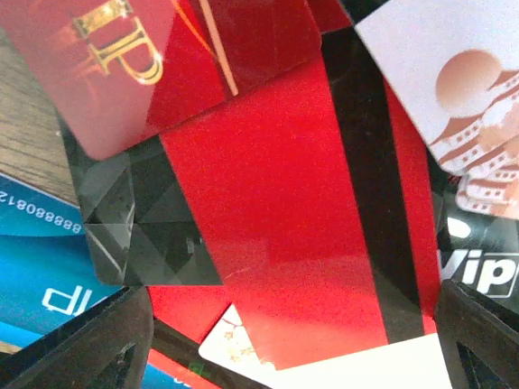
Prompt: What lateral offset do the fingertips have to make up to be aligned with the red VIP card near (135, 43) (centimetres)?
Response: Left by 3.1 cm.

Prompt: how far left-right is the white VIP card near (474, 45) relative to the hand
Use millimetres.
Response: Right by 33 mm.

